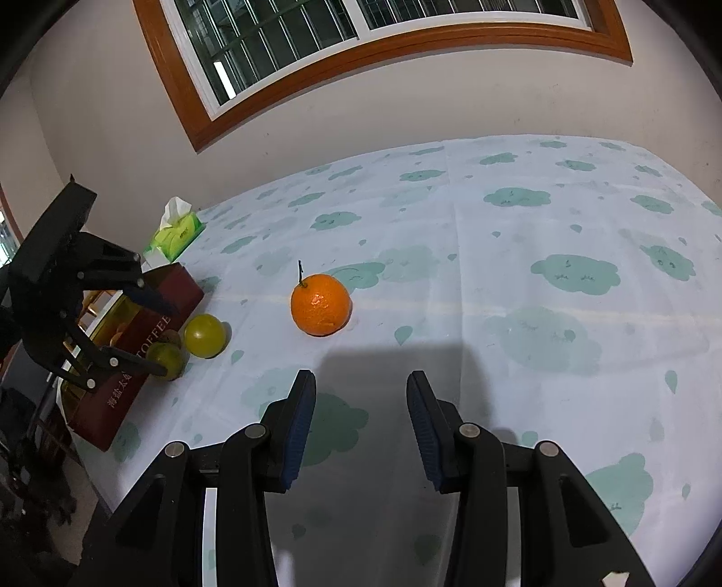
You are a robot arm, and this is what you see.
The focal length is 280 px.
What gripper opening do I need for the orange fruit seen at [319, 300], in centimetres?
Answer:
3.9 cm
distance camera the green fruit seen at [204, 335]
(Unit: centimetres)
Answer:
19.3 cm
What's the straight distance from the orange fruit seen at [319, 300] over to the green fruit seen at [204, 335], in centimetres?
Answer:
10.4 cm
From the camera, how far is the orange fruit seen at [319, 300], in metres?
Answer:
0.168 m
